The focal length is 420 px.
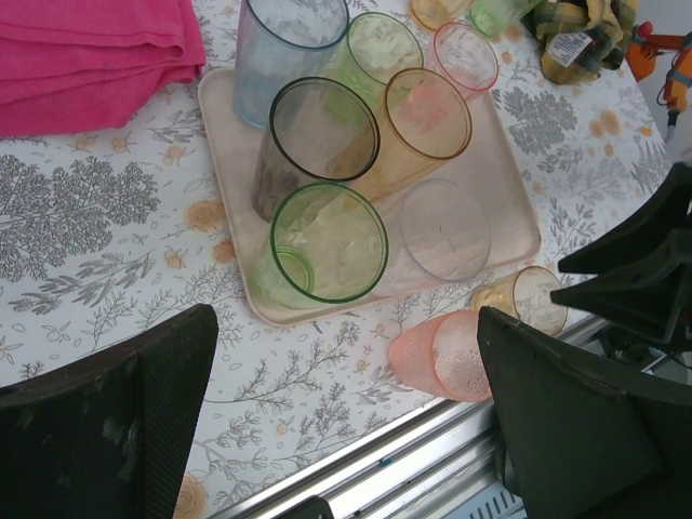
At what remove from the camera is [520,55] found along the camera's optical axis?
0.631 metres

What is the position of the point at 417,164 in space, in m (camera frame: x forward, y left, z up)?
(0.342, -0.061, 0.077)

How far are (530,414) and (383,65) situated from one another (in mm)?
402

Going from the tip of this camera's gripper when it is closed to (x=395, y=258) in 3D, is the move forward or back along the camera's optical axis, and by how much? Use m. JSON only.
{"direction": "forward", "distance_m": 0.163}

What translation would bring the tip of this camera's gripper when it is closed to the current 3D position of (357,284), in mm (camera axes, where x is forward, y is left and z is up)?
(153, -10, 1)

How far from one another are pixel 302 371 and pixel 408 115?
0.809 ft

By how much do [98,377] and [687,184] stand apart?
31.6cm

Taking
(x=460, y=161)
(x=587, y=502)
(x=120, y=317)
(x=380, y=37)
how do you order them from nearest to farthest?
(x=587, y=502) → (x=120, y=317) → (x=380, y=37) → (x=460, y=161)

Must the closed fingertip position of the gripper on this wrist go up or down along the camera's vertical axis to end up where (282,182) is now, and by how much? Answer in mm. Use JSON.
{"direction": "up", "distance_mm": 77}

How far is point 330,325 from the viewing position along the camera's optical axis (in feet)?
1.372

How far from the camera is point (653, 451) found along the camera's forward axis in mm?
63

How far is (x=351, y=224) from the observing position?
1.048 feet

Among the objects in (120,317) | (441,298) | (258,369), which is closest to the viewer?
(120,317)

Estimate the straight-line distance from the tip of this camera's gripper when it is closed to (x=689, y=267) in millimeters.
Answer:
213

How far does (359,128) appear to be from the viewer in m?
0.323

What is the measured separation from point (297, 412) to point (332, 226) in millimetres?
177

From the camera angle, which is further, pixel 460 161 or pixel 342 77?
pixel 460 161

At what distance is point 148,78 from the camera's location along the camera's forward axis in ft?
1.245

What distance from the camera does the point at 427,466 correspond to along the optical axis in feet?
1.387

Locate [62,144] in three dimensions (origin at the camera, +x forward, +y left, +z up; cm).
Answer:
(36.5, 24.4, 10.1)

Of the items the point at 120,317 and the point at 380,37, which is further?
the point at 380,37

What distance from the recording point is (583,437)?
3.21 inches

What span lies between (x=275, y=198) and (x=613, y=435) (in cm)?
30.5

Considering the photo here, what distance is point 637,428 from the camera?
6.6 centimetres

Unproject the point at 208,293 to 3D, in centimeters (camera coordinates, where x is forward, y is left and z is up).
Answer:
(38.2, 12.1, -3.0)

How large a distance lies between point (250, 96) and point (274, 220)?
0.175m

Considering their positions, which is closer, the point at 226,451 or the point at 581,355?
the point at 581,355
